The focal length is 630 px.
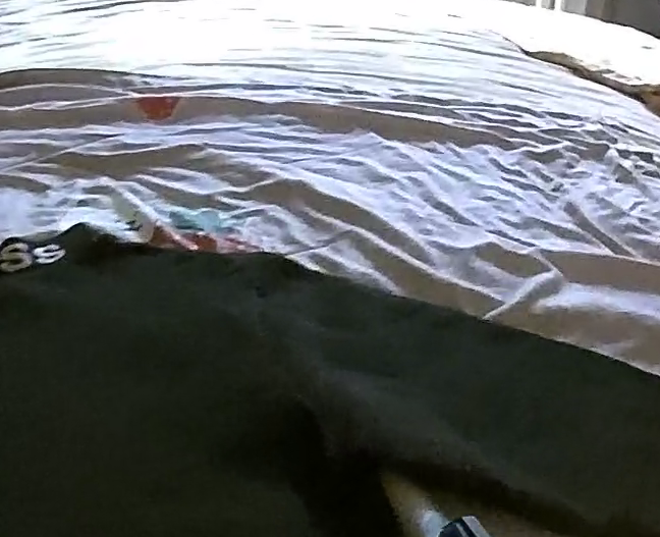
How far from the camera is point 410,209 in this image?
0.460m

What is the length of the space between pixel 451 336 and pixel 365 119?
0.306m

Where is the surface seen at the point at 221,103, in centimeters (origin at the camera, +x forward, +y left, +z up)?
(59.0, 10.0, 16.2)

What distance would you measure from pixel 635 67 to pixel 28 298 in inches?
46.24

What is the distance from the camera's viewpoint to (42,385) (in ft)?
0.901

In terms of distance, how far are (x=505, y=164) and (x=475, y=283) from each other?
8.21 inches

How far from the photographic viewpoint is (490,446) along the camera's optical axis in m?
0.271

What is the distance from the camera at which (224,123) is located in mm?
568

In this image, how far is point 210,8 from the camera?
3.769 ft

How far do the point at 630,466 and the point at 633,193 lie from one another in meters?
0.354

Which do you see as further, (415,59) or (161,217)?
(415,59)

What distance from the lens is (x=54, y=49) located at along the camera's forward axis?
875 mm

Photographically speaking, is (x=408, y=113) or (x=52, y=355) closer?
(x=52, y=355)

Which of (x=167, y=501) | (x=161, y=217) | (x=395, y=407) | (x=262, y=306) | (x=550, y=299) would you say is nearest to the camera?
(x=167, y=501)

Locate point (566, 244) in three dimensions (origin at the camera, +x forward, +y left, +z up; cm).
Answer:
(45.2, -18.1, 2.2)

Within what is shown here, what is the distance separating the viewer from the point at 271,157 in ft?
1.699

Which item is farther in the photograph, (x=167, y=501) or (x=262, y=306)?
(x=262, y=306)

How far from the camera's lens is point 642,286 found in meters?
0.410

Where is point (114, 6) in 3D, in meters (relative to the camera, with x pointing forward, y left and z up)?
(1.163, 0.413, 0.556)

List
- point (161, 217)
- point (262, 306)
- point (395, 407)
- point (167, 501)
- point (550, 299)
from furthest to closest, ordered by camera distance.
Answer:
point (161, 217) → point (550, 299) → point (262, 306) → point (395, 407) → point (167, 501)

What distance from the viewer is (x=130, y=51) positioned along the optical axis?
2.795 feet

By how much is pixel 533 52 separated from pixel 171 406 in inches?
39.86

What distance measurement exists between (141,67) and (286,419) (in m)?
0.635
